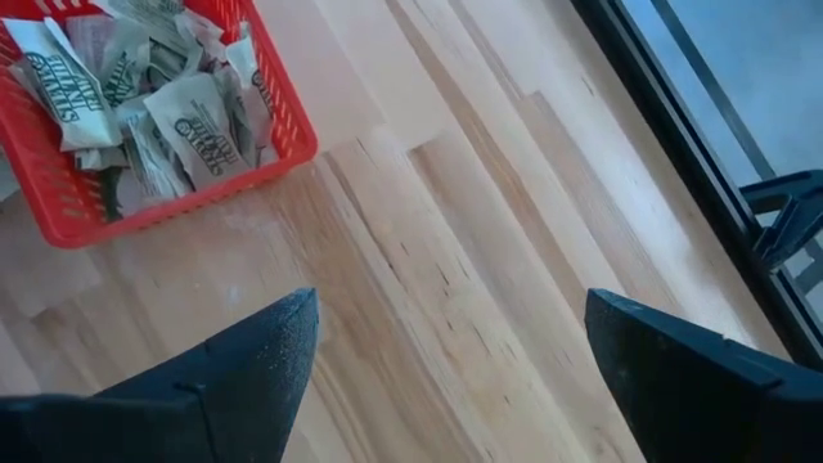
Tell me how far the end effector's fingertips are from the red basket seen at (x=61, y=190). [centimeters] Return JSON.
=> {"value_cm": 18.0}
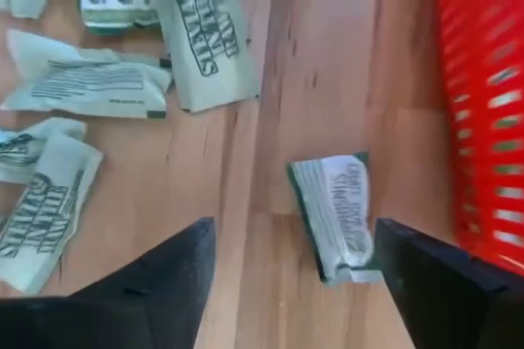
Tell me how far the end effector's fingertips are from the red basket seen at (x=490, y=102). [centimeters] Return JSON.
=> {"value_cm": 7.8}
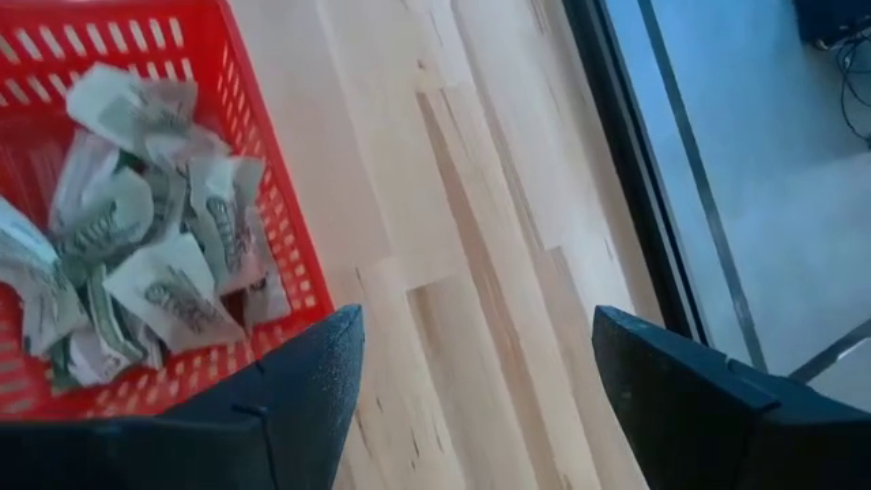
Tell me how far the end effector's fingertips are from the red basket seen at (x=165, y=38). [centimeters] Return JSON.
=> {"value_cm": 18.3}
